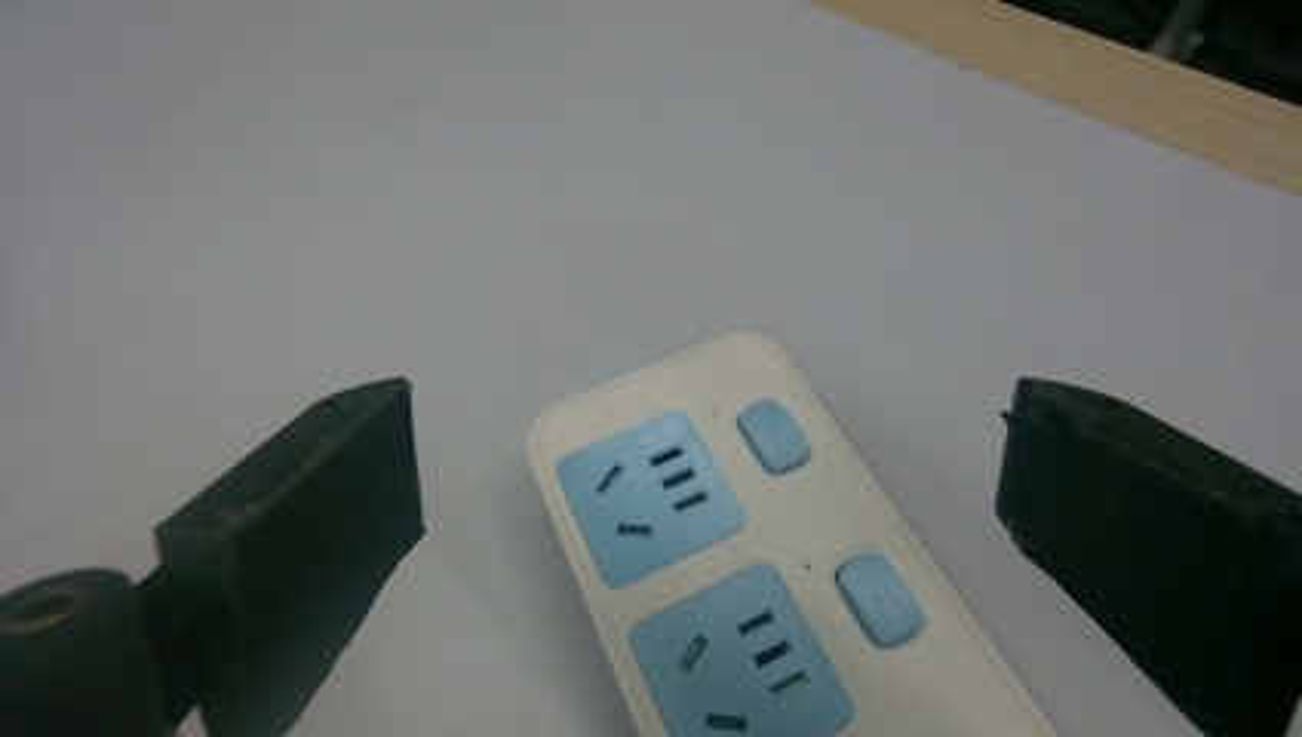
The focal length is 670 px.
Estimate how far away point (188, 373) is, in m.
0.21
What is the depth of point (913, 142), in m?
0.26
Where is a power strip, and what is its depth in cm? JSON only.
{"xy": [787, 627], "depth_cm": 13.4}
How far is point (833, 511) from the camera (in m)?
0.15
